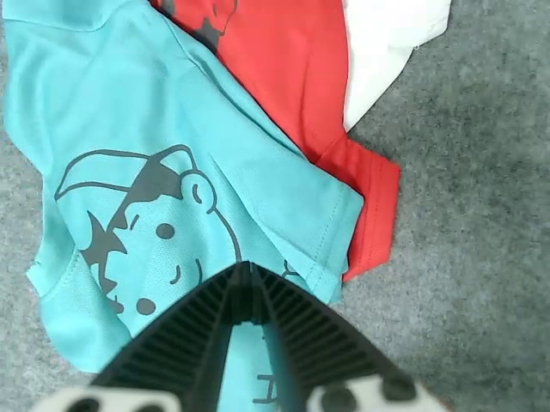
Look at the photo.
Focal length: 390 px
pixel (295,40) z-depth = 7.8 in
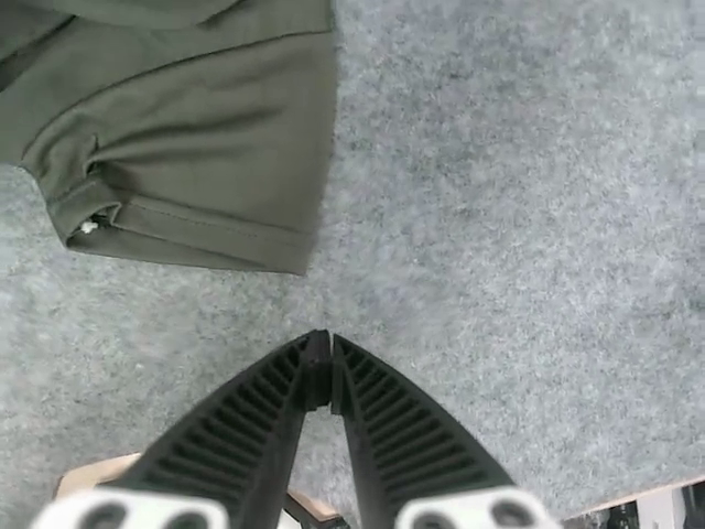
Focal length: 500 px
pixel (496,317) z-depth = 9.6 in
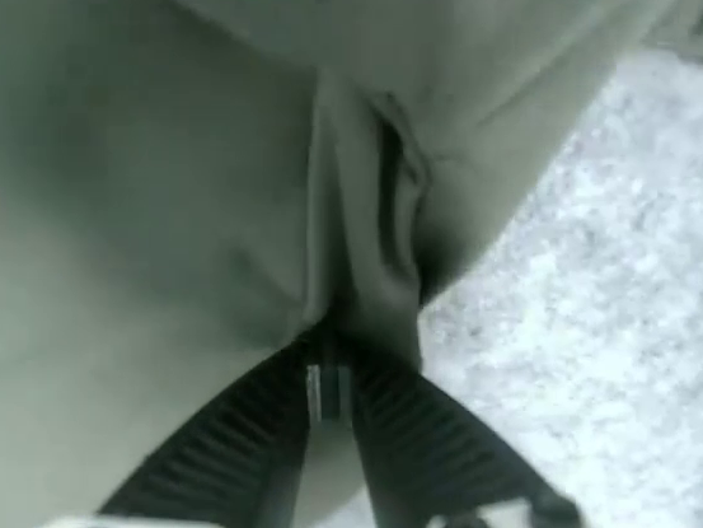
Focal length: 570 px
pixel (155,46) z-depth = 3.2 in
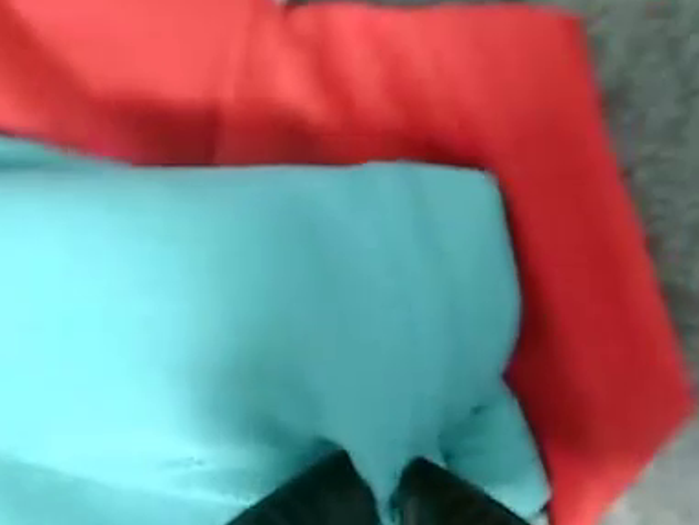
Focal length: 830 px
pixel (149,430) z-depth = 4.2 in
